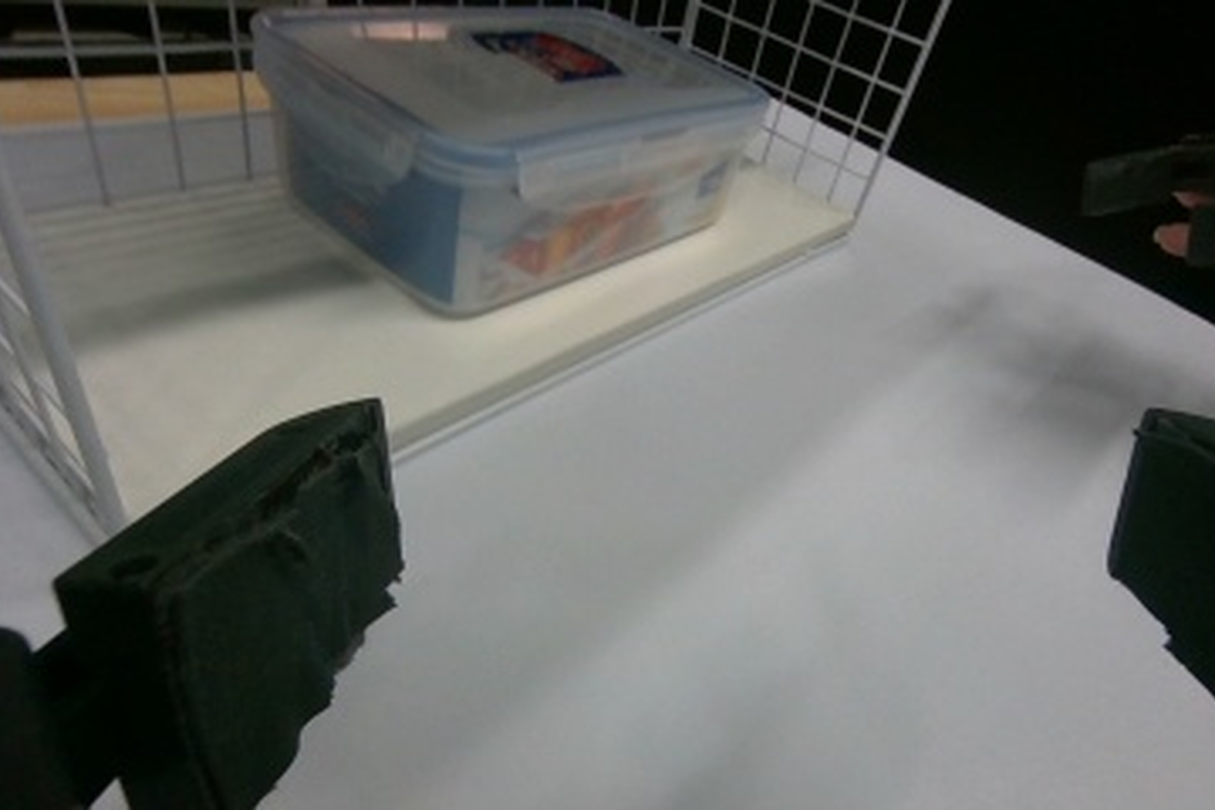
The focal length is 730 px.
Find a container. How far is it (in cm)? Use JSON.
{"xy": [514, 143], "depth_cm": 23.4}
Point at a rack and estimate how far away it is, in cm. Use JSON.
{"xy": [180, 318], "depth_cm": 23.2}
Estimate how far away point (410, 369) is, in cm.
24.2
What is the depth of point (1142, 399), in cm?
38.9
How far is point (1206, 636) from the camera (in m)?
0.075
